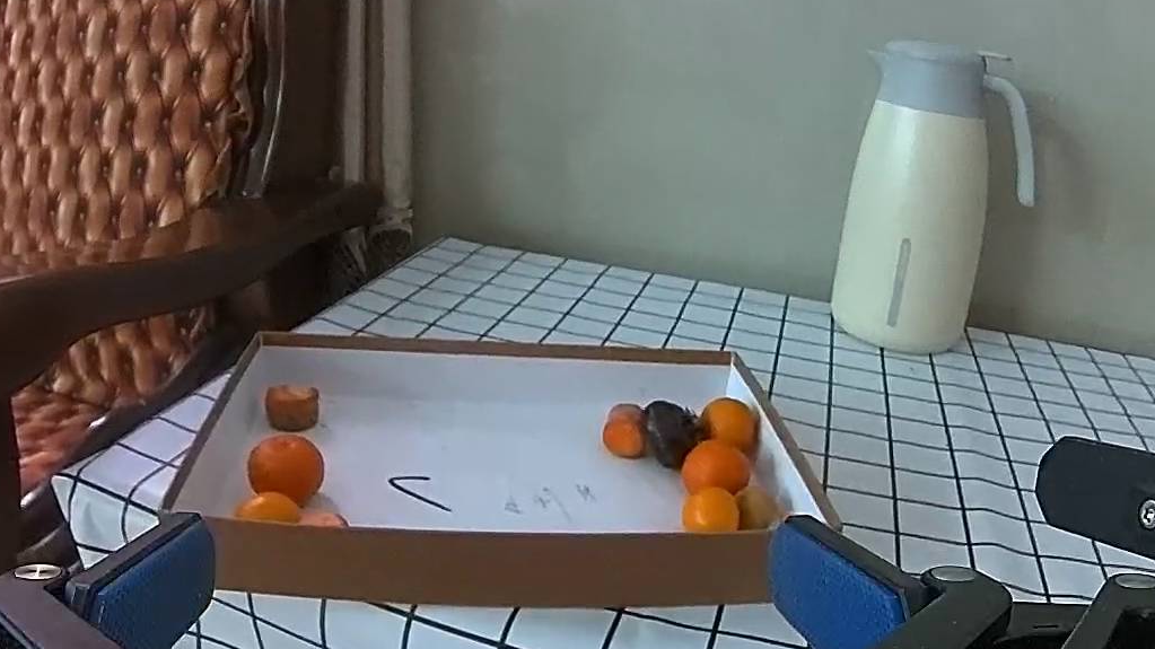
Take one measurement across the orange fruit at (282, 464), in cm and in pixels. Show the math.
Actual size ≈ 4.2 cm
Edge pixels: (250, 454), (323, 477)
Size in the image = √((323 − 250)² + (477 − 454)²) = 77 px
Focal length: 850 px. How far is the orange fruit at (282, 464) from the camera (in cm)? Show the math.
Distance from the camera = focal length × actual size ÷ size in the image = 850 × 4.2 ÷ 77 = 46.4 cm
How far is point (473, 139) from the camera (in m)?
0.931
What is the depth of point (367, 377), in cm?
56.4
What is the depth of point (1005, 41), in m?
0.685
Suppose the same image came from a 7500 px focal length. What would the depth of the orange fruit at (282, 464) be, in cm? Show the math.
Distance from the camera = focal length × actual size ÷ size in the image = 7500 × 4.2 ÷ 77 = 409.1 cm
